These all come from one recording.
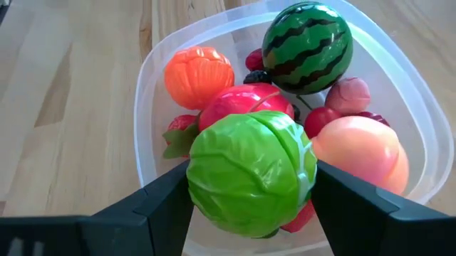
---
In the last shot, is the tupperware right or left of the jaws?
left

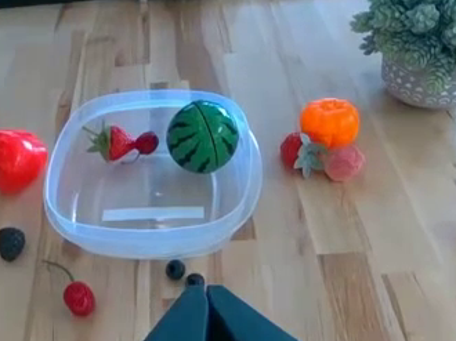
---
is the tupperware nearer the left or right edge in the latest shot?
left

